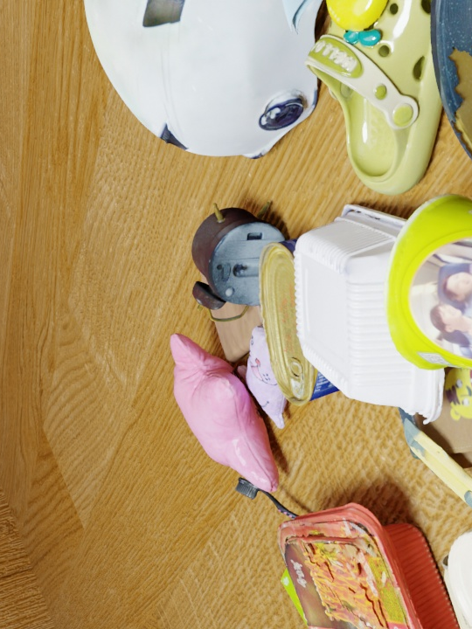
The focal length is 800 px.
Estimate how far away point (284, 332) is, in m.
0.683
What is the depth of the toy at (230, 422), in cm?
85.6
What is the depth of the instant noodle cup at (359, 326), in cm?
58.9
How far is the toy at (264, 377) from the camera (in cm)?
79.4
